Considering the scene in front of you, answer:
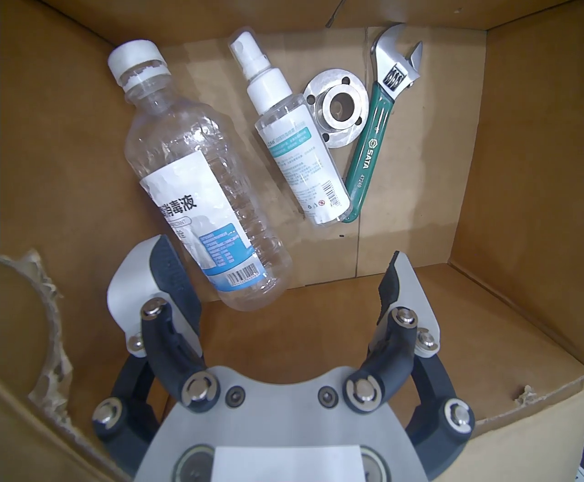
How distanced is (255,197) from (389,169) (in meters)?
0.129

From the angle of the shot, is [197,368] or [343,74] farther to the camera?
[343,74]

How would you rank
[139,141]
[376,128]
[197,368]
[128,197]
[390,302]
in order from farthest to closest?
1. [376,128]
2. [128,197]
3. [139,141]
4. [390,302]
5. [197,368]

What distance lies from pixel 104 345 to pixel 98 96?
0.146 m

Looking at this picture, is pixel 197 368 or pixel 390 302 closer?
pixel 197 368

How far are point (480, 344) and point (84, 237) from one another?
271 millimetres

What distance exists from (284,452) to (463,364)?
16.9 centimetres

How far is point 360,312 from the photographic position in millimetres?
204

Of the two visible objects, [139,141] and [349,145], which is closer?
[139,141]

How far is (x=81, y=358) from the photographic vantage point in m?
0.099

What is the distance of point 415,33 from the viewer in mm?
150

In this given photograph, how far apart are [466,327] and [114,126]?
0.988 feet

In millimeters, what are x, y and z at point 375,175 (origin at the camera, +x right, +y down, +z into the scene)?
(84, -63, 198)

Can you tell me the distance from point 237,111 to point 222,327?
0.632 feet

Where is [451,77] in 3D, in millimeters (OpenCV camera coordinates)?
(137, -137, 165)

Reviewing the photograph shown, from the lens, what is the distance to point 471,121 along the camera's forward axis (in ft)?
0.590

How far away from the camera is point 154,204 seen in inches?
6.84

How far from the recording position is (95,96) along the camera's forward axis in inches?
4.73

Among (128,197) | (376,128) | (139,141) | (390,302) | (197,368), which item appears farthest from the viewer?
(376,128)

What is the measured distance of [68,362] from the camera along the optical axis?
0.092 metres

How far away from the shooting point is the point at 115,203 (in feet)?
0.438

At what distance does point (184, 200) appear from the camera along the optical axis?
12.8 cm

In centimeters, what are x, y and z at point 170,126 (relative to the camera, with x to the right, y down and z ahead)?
(-6.4, -6.6, 11.8)
